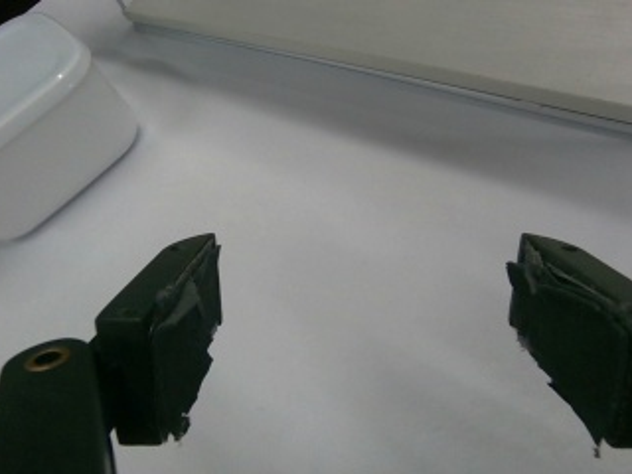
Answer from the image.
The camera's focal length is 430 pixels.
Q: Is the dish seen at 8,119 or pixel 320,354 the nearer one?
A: Pixel 320,354 is closer.
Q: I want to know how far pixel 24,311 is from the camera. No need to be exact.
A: 237 millimeters or so.
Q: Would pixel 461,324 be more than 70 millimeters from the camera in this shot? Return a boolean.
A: true
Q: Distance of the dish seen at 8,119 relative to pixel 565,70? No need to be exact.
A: My estimate is 275 millimeters.
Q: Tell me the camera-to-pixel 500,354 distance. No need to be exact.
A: The depth is 157 millimeters.
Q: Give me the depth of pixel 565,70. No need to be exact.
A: Its depth is about 196 millimeters.
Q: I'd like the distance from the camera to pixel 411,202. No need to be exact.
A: Around 202 millimeters.
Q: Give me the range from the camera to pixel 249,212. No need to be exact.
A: The depth is 228 millimeters.
